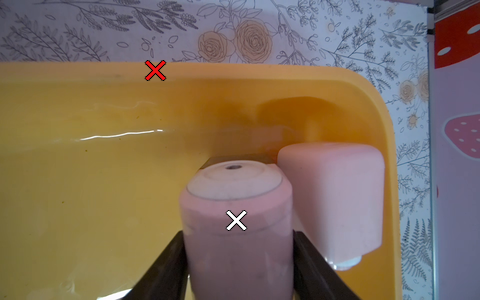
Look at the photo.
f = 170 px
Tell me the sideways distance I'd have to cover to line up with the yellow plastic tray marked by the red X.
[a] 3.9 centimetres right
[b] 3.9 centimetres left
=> b
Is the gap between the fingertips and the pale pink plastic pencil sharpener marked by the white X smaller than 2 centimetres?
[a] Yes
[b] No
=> b
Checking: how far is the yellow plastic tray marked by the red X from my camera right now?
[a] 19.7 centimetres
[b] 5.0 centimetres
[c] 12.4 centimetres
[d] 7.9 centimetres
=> d
